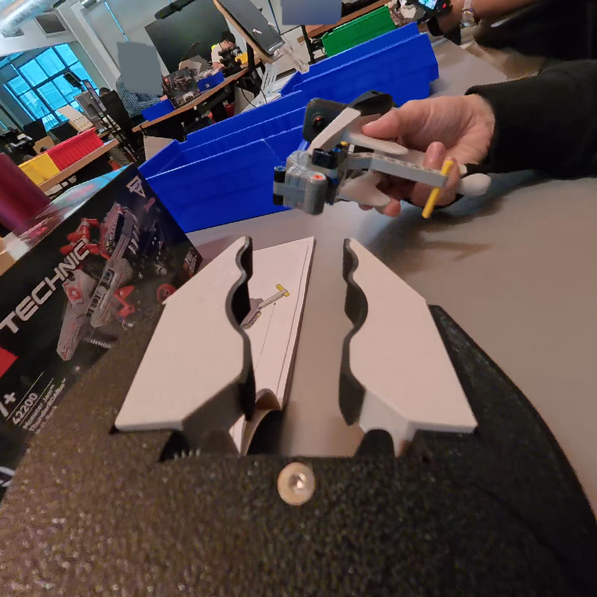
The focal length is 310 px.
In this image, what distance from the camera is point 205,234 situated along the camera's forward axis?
1.526ft

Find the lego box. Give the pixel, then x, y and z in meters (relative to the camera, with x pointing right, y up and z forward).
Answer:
(52, 303), at (-0.171, -0.001, 0.213)

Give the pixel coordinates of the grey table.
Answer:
[527,323]

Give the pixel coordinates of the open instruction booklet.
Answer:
(281, 311)

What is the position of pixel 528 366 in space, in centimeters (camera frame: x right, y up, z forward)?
(13.0, -3.7, 17.9)

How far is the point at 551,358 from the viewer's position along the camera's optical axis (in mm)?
177

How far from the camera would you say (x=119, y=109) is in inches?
124.41

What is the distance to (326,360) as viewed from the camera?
232 millimetres

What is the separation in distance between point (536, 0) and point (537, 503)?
109.5 centimetres

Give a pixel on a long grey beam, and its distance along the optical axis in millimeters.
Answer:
(404, 167), 193 millimeters

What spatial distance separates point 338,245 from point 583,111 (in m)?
0.227

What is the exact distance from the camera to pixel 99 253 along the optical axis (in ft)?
0.843

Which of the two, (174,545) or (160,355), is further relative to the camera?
(160,355)

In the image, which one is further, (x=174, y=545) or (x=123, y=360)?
(x=123, y=360)

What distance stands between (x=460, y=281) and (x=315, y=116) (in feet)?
0.739

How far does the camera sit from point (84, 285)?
0.238 metres

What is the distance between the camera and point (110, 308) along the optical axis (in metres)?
0.256

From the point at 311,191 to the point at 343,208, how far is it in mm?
202

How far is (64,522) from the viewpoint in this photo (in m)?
0.052

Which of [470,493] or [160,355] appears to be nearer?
[470,493]

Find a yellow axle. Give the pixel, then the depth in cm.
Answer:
(436, 191), 19.6 cm

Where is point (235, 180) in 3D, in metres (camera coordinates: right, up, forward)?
(-0.085, 0.160, 0.394)

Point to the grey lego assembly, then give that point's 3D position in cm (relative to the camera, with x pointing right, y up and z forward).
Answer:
(303, 182), at (0.2, 7.2, 18.0)
